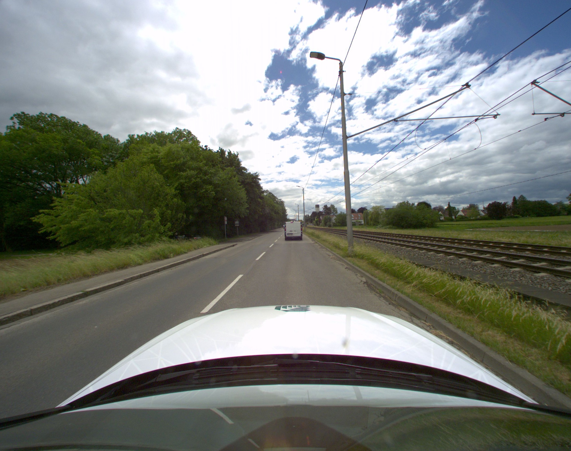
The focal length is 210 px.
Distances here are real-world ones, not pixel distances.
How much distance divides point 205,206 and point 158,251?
1569cm

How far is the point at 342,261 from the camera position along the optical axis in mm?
8929

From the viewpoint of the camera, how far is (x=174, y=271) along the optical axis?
8465mm

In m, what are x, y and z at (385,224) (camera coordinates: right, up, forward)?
(31.72, -0.06, 70.51)

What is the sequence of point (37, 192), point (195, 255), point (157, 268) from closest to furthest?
point (157, 268)
point (195, 255)
point (37, 192)

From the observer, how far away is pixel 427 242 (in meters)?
14.7

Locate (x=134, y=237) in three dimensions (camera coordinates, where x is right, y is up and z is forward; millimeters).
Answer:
(-10889, -901, 15019)

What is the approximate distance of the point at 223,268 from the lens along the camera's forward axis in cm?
807

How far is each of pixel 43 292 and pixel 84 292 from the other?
1.37 meters

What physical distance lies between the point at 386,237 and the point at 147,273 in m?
18.2

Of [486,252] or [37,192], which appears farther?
[37,192]

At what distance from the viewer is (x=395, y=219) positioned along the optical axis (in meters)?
68.1

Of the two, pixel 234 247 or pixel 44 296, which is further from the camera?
pixel 234 247

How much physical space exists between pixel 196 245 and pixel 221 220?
48.8ft

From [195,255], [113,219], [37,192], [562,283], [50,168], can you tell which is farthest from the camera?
[50,168]

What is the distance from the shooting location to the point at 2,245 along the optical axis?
3566cm

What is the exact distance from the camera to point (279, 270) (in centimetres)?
722

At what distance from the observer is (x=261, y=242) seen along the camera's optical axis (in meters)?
21.8

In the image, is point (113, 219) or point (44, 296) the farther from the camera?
point (113, 219)

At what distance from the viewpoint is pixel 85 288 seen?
5793 mm

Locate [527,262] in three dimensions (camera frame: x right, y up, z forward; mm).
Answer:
(8342, -1319, 7503)

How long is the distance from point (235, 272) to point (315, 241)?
13053 millimetres

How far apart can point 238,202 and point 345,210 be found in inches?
863
